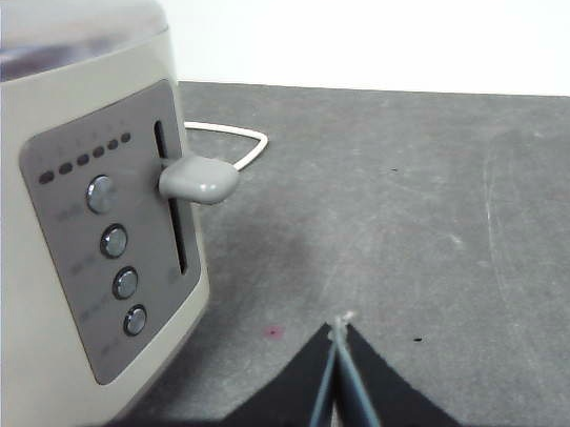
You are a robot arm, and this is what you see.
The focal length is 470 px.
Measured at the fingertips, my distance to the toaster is 106 mm.
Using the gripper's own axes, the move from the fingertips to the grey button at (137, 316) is 90 mm to the left, 33 mm down and 67 mm forward.
